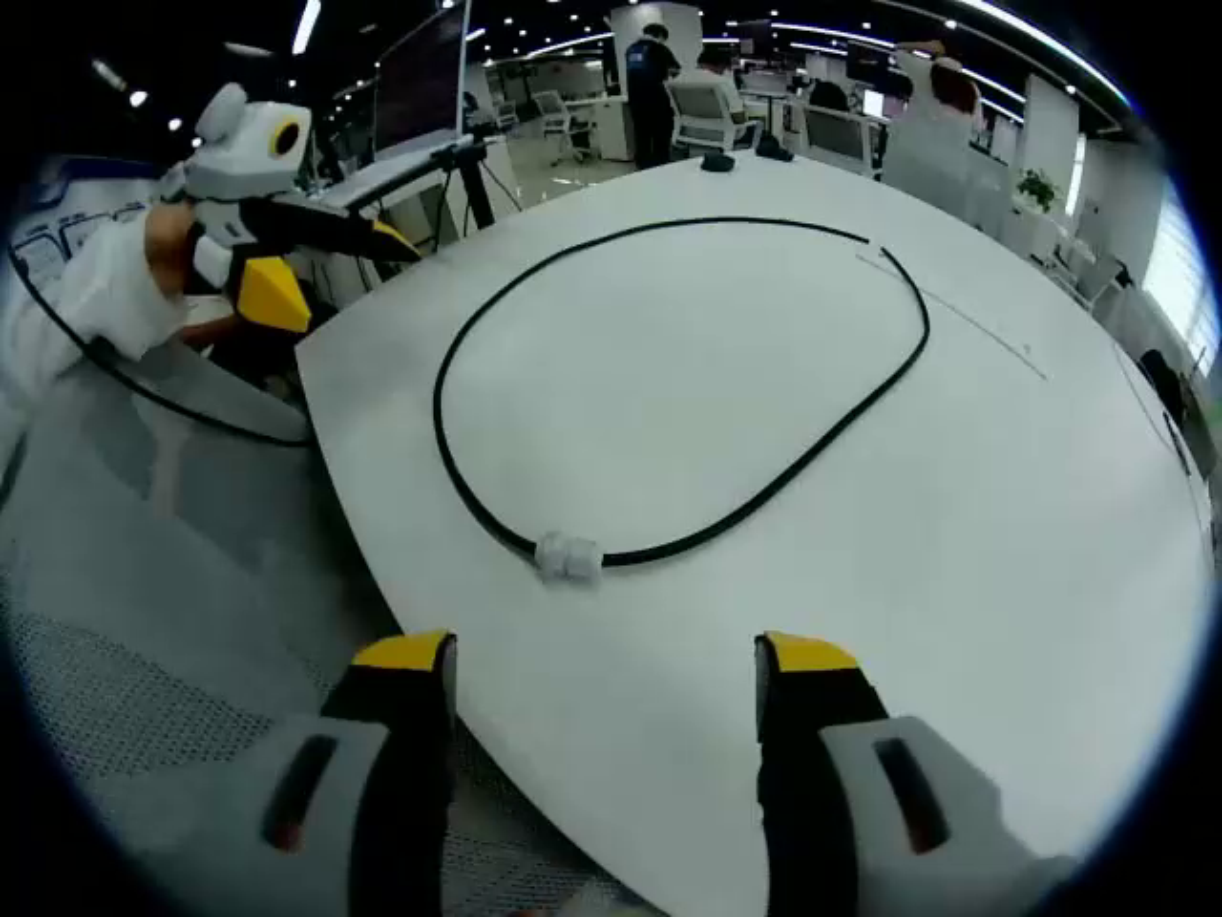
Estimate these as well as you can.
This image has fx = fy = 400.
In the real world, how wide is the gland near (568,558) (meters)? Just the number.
0.033
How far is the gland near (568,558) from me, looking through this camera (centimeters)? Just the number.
19.7
